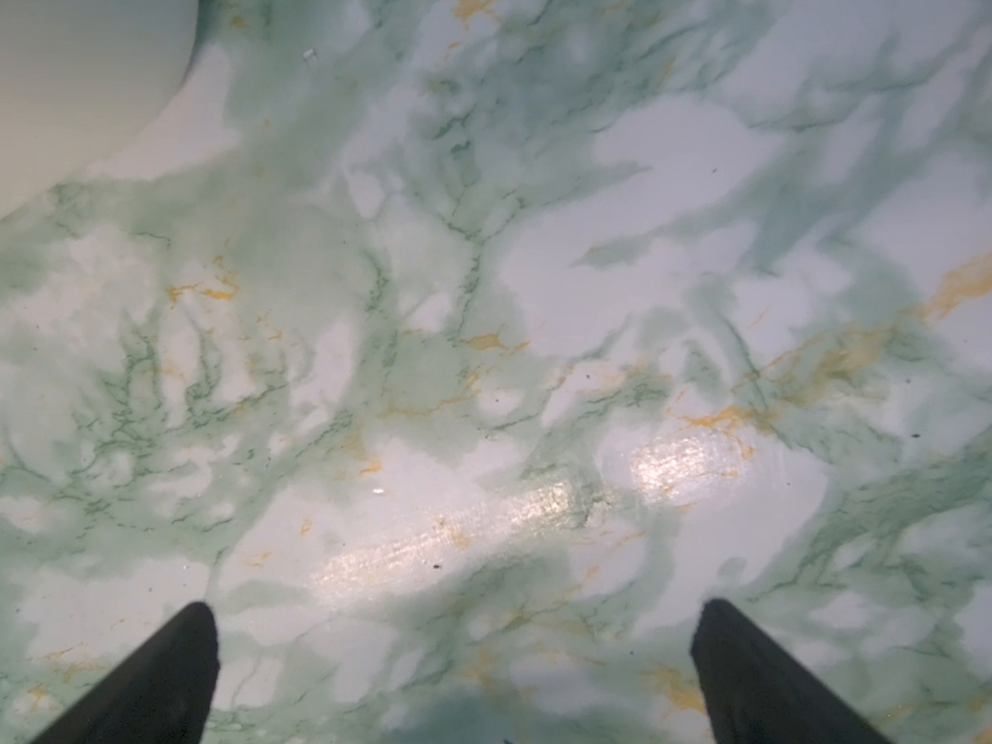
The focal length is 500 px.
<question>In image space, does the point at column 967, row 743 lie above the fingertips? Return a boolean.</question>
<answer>False</answer>
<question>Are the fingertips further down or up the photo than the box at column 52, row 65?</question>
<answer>Down</answer>
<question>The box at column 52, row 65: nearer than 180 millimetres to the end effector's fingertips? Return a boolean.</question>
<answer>True</answer>
